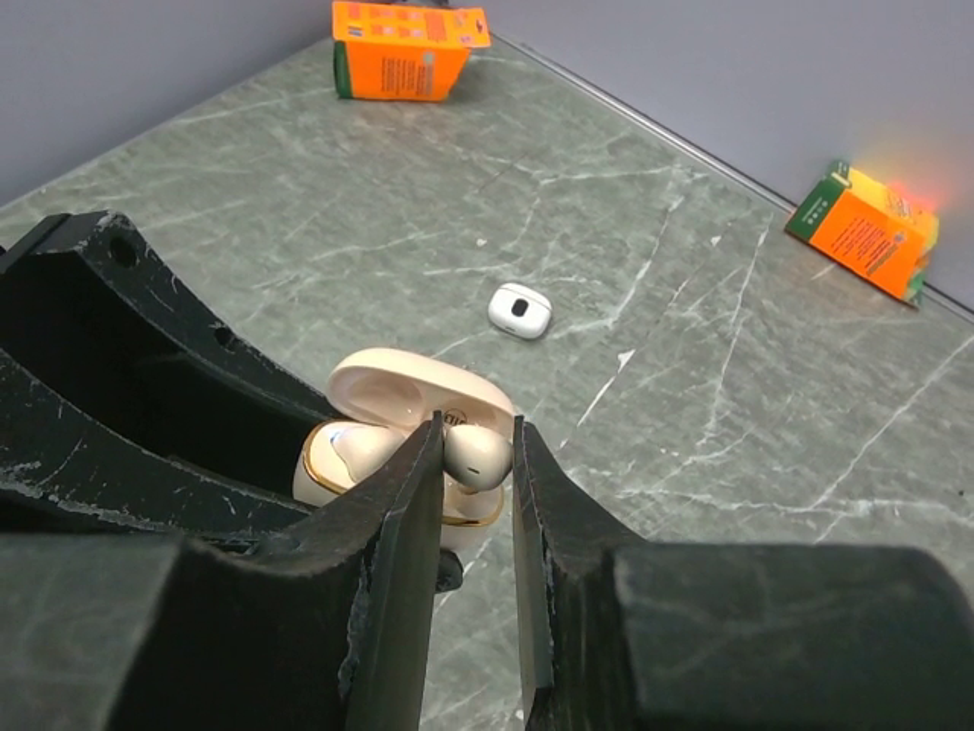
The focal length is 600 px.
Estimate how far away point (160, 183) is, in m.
0.558
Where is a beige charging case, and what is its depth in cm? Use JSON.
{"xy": [384, 387], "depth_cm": 15.6}
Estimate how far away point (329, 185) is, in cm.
59.0
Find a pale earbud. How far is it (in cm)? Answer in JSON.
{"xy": [478, 456], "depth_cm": 14.6}
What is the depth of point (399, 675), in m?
0.099
